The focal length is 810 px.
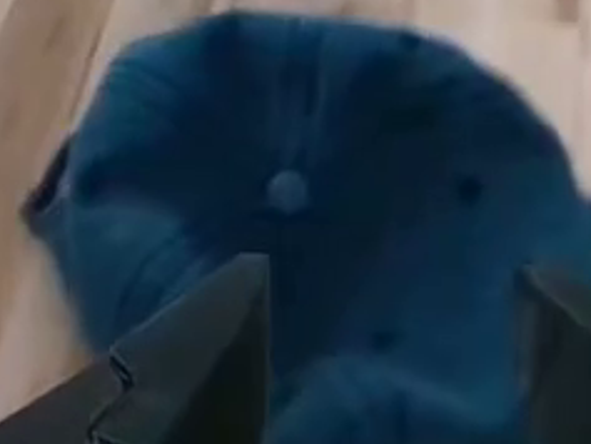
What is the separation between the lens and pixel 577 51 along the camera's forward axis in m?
0.39

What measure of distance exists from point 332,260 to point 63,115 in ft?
0.45

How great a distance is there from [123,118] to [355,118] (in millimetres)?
84

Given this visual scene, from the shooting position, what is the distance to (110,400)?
0.07m

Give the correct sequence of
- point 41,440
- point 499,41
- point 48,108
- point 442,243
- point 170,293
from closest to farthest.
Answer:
point 41,440 < point 170,293 < point 442,243 < point 48,108 < point 499,41

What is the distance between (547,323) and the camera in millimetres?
89

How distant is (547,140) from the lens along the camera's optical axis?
300mm

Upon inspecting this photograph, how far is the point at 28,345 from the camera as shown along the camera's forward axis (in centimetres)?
31.8

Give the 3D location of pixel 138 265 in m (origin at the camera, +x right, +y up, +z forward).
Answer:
(-0.051, -0.014, 0.267)

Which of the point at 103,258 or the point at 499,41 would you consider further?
the point at 499,41

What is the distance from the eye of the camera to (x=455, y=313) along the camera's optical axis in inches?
11.90

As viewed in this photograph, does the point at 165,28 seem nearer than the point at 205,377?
No

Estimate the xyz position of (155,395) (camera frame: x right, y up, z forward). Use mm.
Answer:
(-11, -14, 68)

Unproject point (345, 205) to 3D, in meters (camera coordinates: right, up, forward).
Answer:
(0.019, 0.007, 0.314)

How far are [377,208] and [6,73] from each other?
174 mm

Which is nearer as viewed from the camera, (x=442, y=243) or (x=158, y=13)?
(x=442, y=243)

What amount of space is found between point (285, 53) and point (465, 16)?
140 mm

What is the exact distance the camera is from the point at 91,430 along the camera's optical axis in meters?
0.06

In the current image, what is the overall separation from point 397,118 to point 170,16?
0.443 feet

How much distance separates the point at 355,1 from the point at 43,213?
0.18 meters

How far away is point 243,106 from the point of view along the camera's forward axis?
29.5 cm

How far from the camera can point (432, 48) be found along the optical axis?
29.1 cm

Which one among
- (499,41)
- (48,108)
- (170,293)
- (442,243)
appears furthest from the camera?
(499,41)
